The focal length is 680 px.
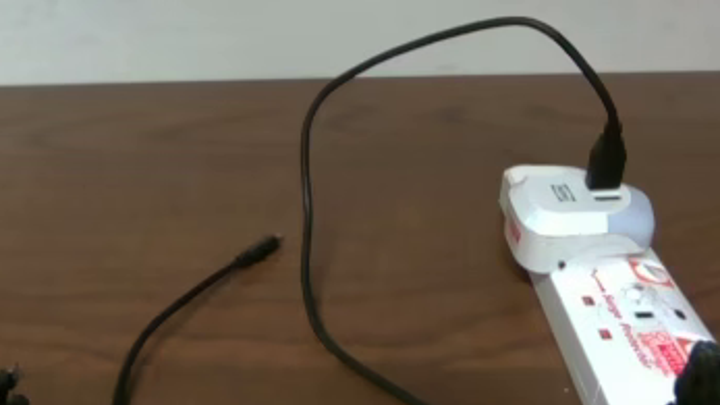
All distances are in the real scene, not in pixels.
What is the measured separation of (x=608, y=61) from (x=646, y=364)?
0.398 meters

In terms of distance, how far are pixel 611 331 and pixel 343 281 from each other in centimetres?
14.1

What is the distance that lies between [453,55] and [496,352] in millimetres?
347

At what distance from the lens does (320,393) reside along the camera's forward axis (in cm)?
31.5

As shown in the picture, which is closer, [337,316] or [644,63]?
[337,316]

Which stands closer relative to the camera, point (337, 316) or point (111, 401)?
point (111, 401)

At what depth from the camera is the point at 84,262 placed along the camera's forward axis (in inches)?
15.59

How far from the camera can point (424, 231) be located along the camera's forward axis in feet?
1.377

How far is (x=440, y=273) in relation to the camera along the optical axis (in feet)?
1.264

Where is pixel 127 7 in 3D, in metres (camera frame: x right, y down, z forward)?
(-0.203, -0.170, 0.570)

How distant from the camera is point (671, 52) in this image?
62.4cm

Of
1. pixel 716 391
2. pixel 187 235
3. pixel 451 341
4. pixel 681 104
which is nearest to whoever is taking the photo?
pixel 716 391

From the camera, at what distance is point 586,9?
0.596m

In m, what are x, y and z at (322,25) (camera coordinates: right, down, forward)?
(-0.034, -0.157, 0.590)

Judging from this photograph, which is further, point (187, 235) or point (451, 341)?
point (187, 235)

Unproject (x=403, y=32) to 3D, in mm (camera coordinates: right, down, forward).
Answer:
(38, -152, 598)

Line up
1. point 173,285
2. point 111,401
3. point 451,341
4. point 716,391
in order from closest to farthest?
point 716,391 → point 111,401 → point 451,341 → point 173,285

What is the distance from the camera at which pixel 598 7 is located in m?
0.596

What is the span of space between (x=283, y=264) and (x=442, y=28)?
0.304m

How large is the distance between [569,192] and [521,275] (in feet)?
0.191

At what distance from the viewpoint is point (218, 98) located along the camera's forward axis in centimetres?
58.2

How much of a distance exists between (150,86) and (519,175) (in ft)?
1.193

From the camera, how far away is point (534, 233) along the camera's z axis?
339 mm
